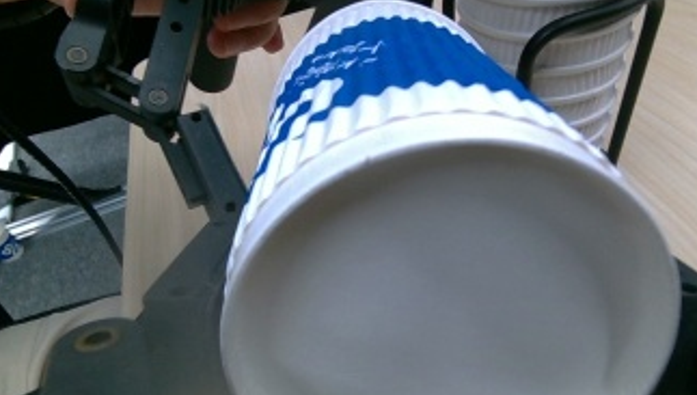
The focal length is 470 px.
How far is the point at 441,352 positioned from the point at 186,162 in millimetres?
94

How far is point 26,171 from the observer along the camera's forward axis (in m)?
1.485

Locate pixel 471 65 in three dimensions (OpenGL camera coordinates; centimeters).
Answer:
(2.0, 2.1, -7.5)

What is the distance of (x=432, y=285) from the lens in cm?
6.4

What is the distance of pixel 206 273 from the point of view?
3.17 inches

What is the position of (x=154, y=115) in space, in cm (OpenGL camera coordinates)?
(-5.3, 2.2, -13.0)

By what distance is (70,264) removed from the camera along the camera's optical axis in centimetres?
123.7

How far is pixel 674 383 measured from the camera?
0.077 m

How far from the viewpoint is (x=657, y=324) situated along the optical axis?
67 millimetres

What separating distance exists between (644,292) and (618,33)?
0.528 feet

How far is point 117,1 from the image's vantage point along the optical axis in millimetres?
136

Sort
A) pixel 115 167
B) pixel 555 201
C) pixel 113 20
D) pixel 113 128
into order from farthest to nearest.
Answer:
pixel 113 128
pixel 115 167
pixel 113 20
pixel 555 201

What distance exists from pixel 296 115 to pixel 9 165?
1732 mm

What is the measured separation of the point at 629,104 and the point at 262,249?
0.225 meters

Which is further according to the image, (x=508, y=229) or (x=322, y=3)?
(x=322, y=3)

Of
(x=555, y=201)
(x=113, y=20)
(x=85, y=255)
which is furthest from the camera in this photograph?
(x=85, y=255)

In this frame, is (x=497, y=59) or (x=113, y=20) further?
(x=497, y=59)

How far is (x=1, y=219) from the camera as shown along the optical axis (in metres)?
1.356

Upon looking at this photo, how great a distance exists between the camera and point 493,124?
5.7 cm

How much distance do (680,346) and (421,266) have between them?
4.9cm

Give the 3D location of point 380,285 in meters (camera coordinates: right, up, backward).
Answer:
(0.004, -0.012, -0.064)

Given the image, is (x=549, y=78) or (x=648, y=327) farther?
(x=549, y=78)

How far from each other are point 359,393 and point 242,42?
0.160 metres
